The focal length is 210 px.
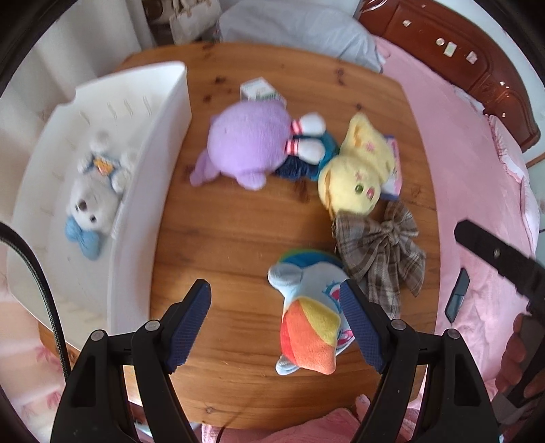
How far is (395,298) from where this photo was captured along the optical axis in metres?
0.181

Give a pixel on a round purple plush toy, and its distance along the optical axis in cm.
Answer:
[249, 143], 19.3 cm

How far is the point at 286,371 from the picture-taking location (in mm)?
134

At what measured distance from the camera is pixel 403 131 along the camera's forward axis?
29.8cm

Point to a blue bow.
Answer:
[89,243]

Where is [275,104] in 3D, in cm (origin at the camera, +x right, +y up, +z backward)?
(0.3, 12.4, -19.9)

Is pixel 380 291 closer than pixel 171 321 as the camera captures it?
No

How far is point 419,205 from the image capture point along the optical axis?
28.1cm

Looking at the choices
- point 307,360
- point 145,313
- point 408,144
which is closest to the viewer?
point 307,360

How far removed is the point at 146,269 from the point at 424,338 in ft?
0.748

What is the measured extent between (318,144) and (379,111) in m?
0.218

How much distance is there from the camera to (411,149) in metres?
0.292

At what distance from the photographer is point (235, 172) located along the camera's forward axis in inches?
8.17

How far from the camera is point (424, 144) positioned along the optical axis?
290 millimetres

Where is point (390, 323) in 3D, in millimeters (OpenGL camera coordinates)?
(49, -41, -69)

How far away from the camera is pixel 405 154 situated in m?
0.294

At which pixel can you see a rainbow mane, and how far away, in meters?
(310, 317), 0.132 meters

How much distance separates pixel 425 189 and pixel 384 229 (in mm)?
170

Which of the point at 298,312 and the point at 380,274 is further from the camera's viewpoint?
the point at 380,274

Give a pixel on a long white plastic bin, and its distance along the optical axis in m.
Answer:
(143, 191), 0.159 m

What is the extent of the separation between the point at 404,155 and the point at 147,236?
0.389 metres
